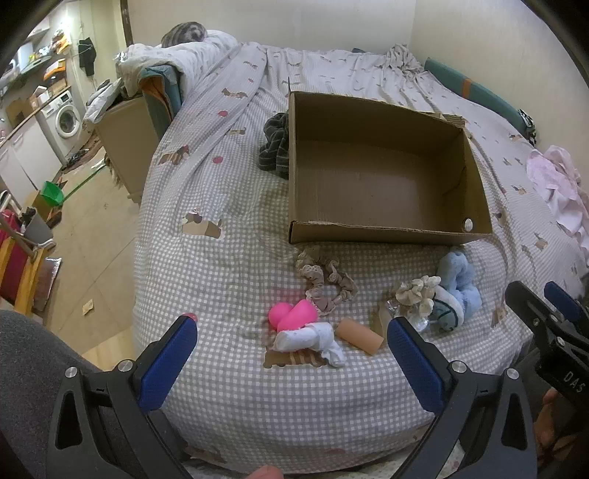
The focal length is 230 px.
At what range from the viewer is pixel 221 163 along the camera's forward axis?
1.252 ft

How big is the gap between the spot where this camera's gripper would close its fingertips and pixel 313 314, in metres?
0.089

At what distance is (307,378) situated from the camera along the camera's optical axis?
7.43 inches

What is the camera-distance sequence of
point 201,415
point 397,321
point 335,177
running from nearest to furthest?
point 397,321, point 201,415, point 335,177

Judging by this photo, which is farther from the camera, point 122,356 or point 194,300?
point 122,356

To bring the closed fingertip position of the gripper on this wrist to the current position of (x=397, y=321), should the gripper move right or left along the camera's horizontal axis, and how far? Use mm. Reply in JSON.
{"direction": "right", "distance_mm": 51}

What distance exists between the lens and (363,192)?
32.7cm

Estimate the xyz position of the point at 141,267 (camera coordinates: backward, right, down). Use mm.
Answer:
(-305, -240, 26)

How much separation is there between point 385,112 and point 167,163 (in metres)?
0.407

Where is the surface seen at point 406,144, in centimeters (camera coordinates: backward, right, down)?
(-32.7, 19.9, -18.4)

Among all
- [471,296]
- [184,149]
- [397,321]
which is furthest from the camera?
[184,149]

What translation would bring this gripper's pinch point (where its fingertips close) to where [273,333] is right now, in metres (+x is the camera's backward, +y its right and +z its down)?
(-0.100, -0.019, 0.053)

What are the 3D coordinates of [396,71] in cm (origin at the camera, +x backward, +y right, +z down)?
(-100.7, 67.9, -116.4)

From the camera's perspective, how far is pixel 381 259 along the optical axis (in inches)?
10.72

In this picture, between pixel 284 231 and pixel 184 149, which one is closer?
pixel 284 231

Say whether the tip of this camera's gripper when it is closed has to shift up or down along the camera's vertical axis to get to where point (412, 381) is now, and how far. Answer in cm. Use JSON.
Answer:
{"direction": "down", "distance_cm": 2.0}

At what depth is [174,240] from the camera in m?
0.292

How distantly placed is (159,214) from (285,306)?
25.6cm

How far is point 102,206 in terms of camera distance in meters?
1.020

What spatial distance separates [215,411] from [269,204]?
0.908 feet

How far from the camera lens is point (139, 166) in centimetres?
72.1

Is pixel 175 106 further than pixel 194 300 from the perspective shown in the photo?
Yes

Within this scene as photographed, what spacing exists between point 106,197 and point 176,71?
113.2 centimetres

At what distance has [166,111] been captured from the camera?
41.6cm

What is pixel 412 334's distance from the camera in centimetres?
8.4

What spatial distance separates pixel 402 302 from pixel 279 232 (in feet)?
0.596

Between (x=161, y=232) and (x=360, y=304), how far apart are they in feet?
0.965
